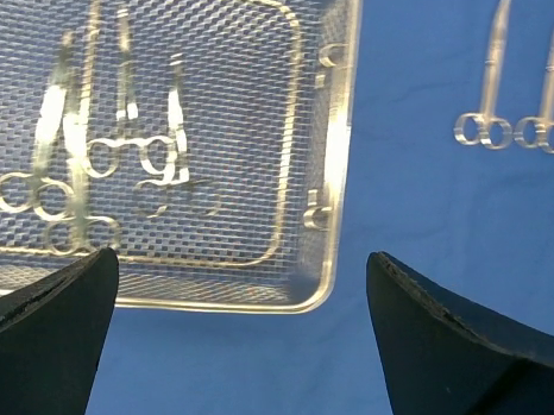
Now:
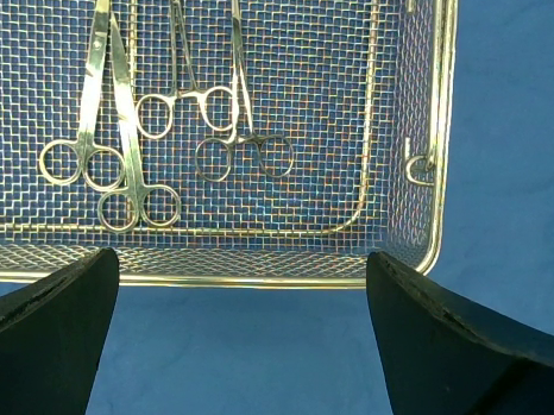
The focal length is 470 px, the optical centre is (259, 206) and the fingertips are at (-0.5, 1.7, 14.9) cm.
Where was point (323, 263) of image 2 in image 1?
[243, 291]
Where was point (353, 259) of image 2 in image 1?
[268, 289]
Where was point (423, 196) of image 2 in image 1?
[321, 239]
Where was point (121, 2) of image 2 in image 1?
[78, 59]
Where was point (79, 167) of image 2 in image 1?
[31, 197]
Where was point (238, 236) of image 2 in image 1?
[168, 264]
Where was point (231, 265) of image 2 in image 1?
[161, 289]
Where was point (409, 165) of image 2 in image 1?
[311, 213]
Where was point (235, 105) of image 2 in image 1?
[171, 152]
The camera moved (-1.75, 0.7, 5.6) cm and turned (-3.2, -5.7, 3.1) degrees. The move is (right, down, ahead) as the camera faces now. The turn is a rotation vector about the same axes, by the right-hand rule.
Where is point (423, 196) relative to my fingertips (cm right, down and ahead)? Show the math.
In image 1: (321, 239)
Lens distortion: small
With the camera's turn undone = (321, 239) rotated by (3.2, 5.7, -3.1) degrees = (370, 208)
Shift in x = 370 - 423 = -53 px
Pixels from centre = 370 - 259 = 111 px
Depth = (focal length × move right - pixels from centre × move ahead) / shift = (470 × (-1.75) - 111 × 5.6) / (-53) = (-822.5 - 621.6) / (-53) = -1444.1 / (-53) = 27.2 cm
Right of the camera = (x - centre x) × depth / focal length = (423 - 259) × 27.2 / 470 = 9.5 cm
Down from the camera = (y - centre y) × depth / focal length = (196 - 206) × 27.2 / 470 = -0.6 cm
Offset = (right, down, depth) - fingertips = (9.5, -0.6, 27.2) - (-0.5, 1.7, 14.9) = (10.0, -2.3, 12.3) cm
Would closing now pinch that exact spot? no
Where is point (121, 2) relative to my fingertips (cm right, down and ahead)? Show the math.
In image 1: (78, 59)
Lens distortion: small
With the camera's turn undone = (78, 59) rotated by (3.2, 5.7, -3.1) degrees = (119, 44)
Shift in y = 44 - 2 = 42 px
Pixels from centre = 44 - 206 = -162 px
Depth = (focal length × move down - pixels from centre × move ahead) / shift = (470 × 0.7 - (-162) × 5.6) / 42 = (329 - (-907.2)) / 42 = 1236.2 / 42 = 29.4 cm
Right of the camera = (x - centre x) × depth / focal length = (121 - 259) × 29.4 / 470 = -8.6 cm
Down from the camera = (y - centre y) × depth / focal length = (2 - 206) × 29.4 / 470 = -12.8 cm
Offset = (right, down, depth) - fingertips = (-8.6, -12.8, 29.4) - (-0.5, 1.7, 14.9) = (-8.1, -14.5, 14.5) cm
Would closing now pinch that exact spot? no
